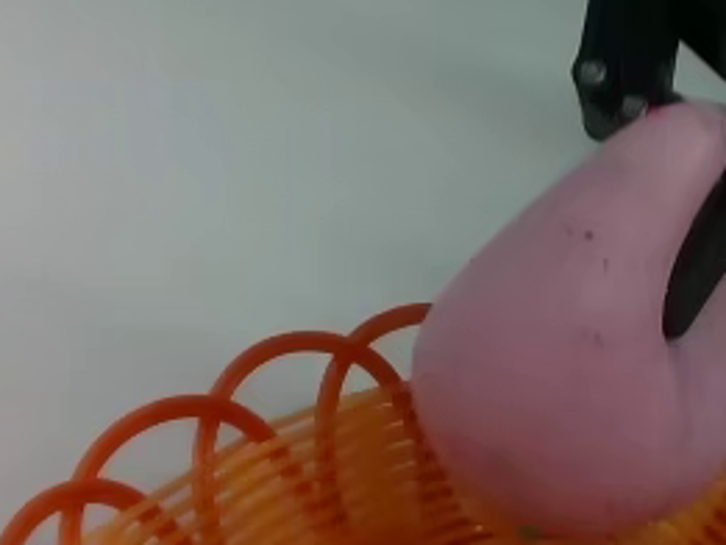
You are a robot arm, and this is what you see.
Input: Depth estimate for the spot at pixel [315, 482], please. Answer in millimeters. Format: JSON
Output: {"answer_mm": 291}
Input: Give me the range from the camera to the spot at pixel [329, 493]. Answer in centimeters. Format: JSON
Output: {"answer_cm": 29.2}
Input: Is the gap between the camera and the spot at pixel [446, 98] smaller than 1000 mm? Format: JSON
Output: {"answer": true}
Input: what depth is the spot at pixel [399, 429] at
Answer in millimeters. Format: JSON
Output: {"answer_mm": 305}
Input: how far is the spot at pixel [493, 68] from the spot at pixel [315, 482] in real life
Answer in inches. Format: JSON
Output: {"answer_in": 11.8}
